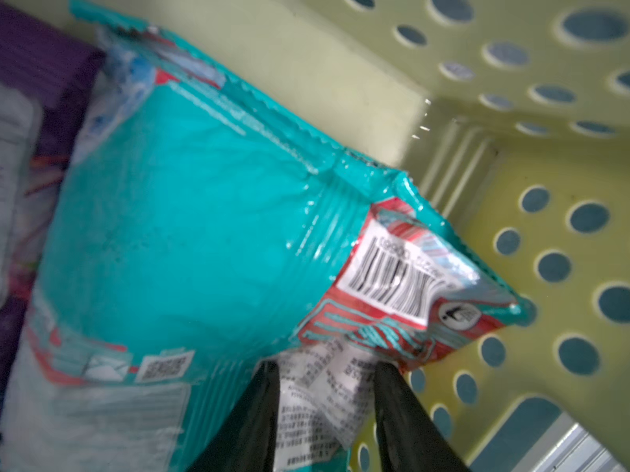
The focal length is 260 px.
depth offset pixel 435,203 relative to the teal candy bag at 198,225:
3.6 cm
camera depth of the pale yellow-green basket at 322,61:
7.5 cm
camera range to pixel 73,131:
6.4 cm
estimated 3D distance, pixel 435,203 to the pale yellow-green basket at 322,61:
5.9 cm
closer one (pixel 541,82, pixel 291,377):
Pixel 541,82
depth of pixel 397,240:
6.3 cm
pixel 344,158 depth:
6.3 cm
